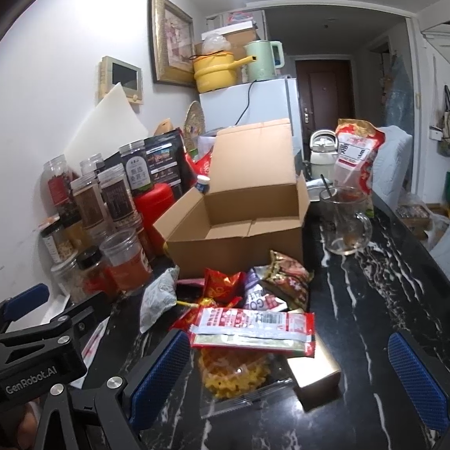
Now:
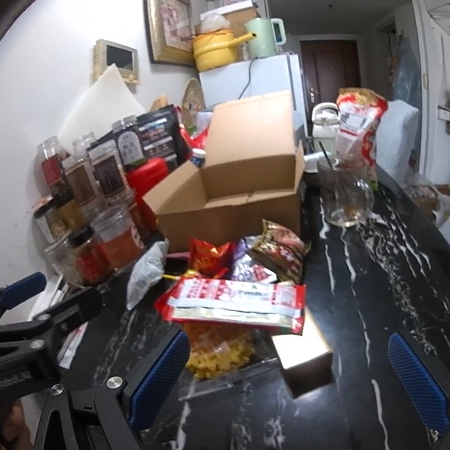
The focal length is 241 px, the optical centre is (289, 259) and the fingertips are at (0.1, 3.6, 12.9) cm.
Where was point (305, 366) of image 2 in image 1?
[317, 384]
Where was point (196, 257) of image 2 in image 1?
[210, 286]
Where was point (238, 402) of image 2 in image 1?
[257, 418]
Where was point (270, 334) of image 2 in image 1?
[285, 357]
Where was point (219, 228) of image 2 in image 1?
[227, 257]
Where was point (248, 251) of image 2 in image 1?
[260, 281]
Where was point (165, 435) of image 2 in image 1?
out of view
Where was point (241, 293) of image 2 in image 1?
[257, 321]
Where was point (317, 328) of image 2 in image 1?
[326, 352]
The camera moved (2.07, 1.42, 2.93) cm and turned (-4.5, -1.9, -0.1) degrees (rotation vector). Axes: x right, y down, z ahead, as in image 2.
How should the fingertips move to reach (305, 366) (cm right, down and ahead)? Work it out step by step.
Match in image 1: (317, 384)
Lens distortion: too large to triangulate
Estimated depth ≈ 19.0 cm
Right of the camera ≈ 1.4 cm
Down from the camera ≈ 9.1 cm
Offset = (right, down, depth) - fingertips = (1.4, 9.1, 19.0) - (0.1, 3.6, 12.9) = (1.3, 5.5, 6.1) cm
Would the fingertips close on that exact spot? no
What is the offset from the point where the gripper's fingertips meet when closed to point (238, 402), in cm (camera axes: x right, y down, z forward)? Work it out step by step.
Match in image 1: (257, 418)
Lens distortion: large, but it has little effect on this depth
With the camera's turn undone = (257, 418) rotated by (4.5, 1.9, 0.1) degrees = (266, 392)
Shift in x = 266 - 238 = 28 px
Pixels from centre = 266 - 289 = -23 px
Depth = (focal length · move right - pixels from centre · move ahead) / shift = (241 · 2.07 - (-23) · 2.93) / 28 = (498.87 - (-67.39)) / 28 = 566.26 / 28 = 20.2 cm
Right of the camera ≈ -5.0 cm
Down from the camera ≈ 13.9 cm
Offset = (right, down, depth) - fingertips = (-5.0, 13.9, 20.2) - (0.1, 3.6, 12.9) = (-5.1, 10.3, 7.3) cm
Would the fingertips close on that exact spot? no
